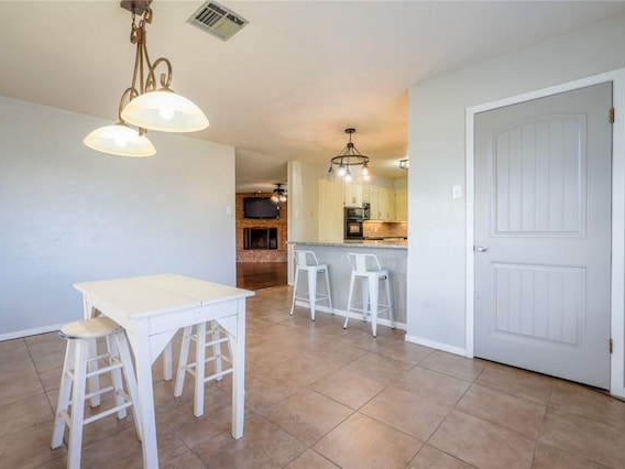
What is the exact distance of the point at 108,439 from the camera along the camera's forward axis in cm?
168

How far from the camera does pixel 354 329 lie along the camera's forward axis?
3520mm

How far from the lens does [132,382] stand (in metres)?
1.64

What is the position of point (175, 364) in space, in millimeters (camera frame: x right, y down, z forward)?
(-1136, 1080, 2611)

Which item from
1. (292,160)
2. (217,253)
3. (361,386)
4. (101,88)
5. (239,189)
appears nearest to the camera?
(361,386)

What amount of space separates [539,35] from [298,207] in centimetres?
460

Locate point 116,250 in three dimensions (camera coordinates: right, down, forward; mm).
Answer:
(-2416, 197, 3859)

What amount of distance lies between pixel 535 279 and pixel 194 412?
255 centimetres

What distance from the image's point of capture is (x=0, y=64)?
2.53 meters

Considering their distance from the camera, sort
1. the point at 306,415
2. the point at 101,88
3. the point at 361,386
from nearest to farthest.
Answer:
the point at 306,415, the point at 361,386, the point at 101,88

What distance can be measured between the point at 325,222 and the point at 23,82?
5077 mm

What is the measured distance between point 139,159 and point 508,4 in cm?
396

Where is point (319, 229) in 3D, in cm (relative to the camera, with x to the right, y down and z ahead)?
(15, -11, 685)

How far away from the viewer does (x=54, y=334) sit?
11.0 ft

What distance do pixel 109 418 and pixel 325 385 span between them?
1350 mm

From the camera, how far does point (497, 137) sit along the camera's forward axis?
2.56 m

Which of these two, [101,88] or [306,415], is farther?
[101,88]

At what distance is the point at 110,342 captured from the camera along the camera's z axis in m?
1.82

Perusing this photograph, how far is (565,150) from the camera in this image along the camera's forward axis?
2.28 meters

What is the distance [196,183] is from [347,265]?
252 cm

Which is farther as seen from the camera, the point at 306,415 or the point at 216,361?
the point at 216,361

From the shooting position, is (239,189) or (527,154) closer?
(527,154)

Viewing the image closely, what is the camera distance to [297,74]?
9.07 ft
